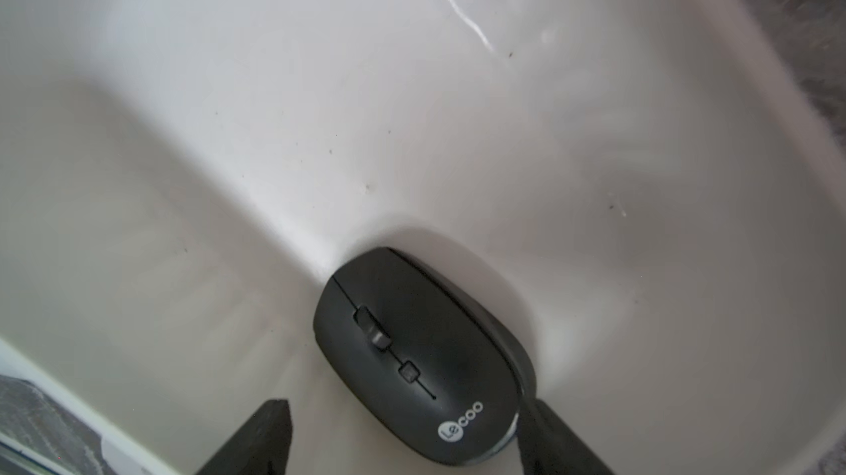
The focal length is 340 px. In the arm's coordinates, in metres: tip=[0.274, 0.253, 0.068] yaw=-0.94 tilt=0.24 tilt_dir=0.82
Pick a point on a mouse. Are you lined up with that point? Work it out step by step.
Mouse: at (414, 361)
Where the gripper would land: (412, 348)
Error right in the picture ≈ 0.000 m
Error up in the picture ≈ -0.005 m
Picture right, in the arm's axes = (cos(yaw), sin(yaw)) = (cos(-0.94), sin(-0.94)) = (0.590, -0.808)
Picture up, in the arm's axes = (-sin(yaw), cos(yaw)) = (0.808, 0.590)
Move = error right · picture right + error up · picture up = 0.000 · (0.590, -0.808) + (-0.005) · (0.808, 0.590) = (-0.004, -0.003) m
New position = tip + move = (0.274, 0.253) + (-0.004, -0.003) = (0.270, 0.250) m
Distance to move = √((-0.004)² + (-0.003)²) = 0.005 m
Lined up (within 0.02 m)? 0.005 < 0.02, so yes
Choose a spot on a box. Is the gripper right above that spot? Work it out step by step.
Box: at (207, 85)
Where the gripper would land: (412, 348)
Error right in the picture ≈ -0.081 m
Error up in the picture ≈ 0.090 m
Picture right, in the arm's axes = (cos(yaw), sin(yaw)) = (cos(-0.94), sin(-0.94)) = (0.590, -0.808)
Picture up, in the arm's axes = (-sin(yaw), cos(yaw)) = (0.808, 0.590)
Move = error right · picture right + error up · picture up = -0.081 · (0.590, -0.808) + 0.090 · (0.808, 0.590) = (0.025, 0.119) m
New position = tip + move = (0.274, 0.253) + (0.025, 0.119) = (0.299, 0.372) m
Distance to move = √(0.025² + 0.119²) = 0.122 m
Lined up (within 0.02 m)? 0.122 ≥ 0.02, so no
